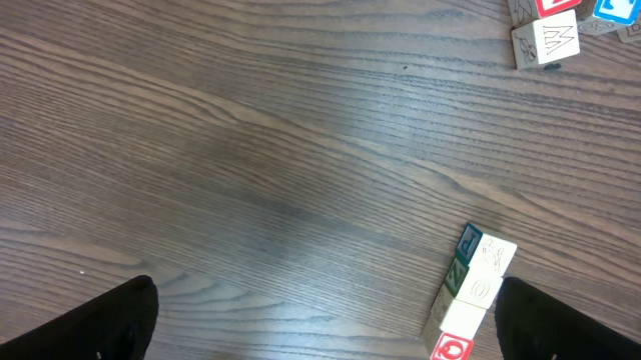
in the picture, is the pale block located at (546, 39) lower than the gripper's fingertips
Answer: No.
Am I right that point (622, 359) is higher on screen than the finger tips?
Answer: No.
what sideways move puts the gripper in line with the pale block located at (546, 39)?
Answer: Right by 0.16 m.
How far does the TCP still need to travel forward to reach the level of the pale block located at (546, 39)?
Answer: 0.18 m.
